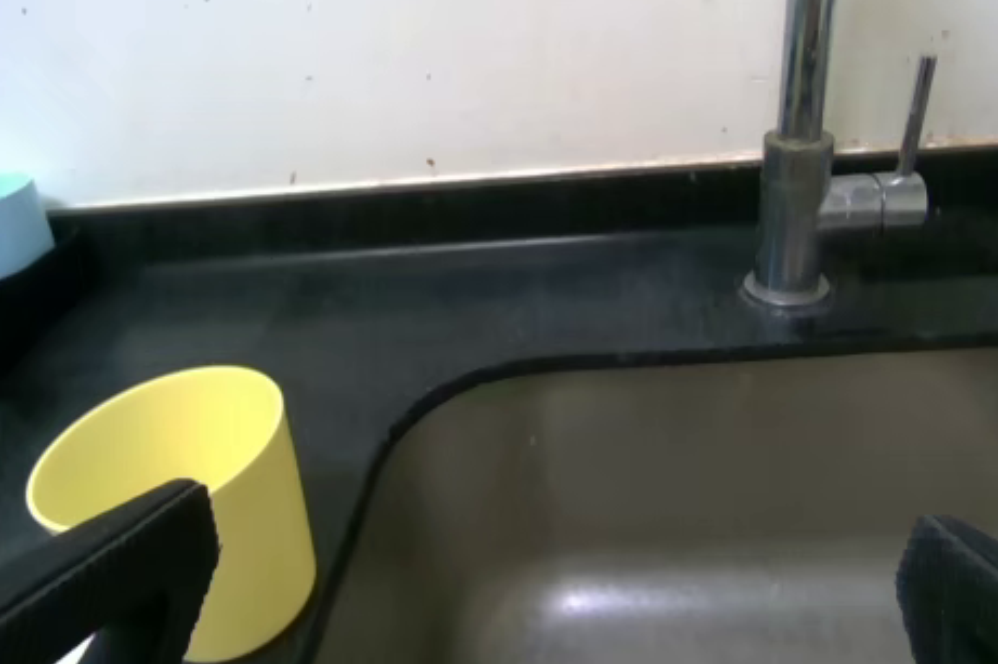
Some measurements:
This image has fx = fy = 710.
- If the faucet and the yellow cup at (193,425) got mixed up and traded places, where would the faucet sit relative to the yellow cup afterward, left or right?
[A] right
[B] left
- [B] left
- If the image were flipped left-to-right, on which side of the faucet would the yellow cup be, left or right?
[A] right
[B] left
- [A] right
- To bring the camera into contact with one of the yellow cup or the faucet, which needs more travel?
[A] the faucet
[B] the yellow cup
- [A] the faucet
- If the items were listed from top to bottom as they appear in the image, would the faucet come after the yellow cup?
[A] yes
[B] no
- [B] no
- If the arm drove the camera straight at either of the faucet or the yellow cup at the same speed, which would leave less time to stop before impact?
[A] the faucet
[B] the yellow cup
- [B] the yellow cup
